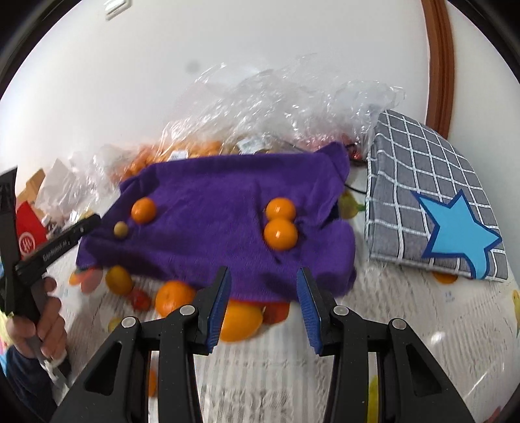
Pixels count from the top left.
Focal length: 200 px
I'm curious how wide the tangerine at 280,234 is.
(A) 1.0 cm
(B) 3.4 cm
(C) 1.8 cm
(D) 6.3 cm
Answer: B
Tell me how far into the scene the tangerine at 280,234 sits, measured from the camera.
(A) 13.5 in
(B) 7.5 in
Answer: B
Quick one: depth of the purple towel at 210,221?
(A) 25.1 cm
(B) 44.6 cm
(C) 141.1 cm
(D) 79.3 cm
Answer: A
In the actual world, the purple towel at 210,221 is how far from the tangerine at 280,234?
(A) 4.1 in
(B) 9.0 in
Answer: A
